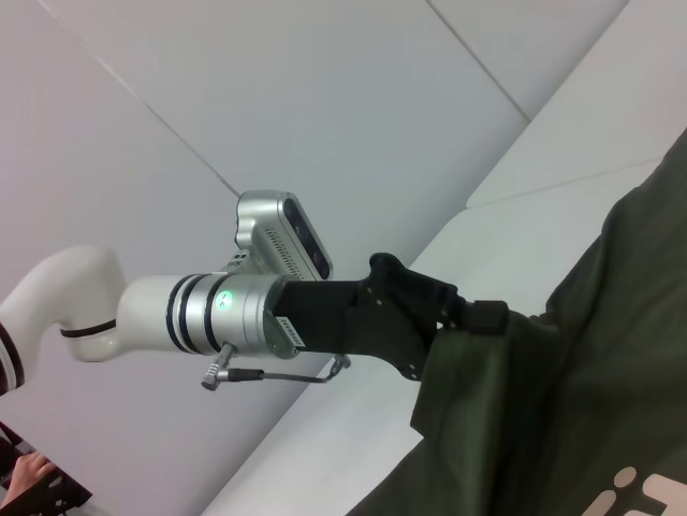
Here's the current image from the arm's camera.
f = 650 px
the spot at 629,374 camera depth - 0.38 m.
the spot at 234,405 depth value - 0.91 m.
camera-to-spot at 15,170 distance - 0.84 m.
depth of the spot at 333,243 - 0.96 m.
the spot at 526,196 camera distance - 0.78 m.
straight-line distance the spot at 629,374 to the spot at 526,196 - 0.43 m.
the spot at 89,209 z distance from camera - 0.87 m.
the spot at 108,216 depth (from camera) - 0.88 m.
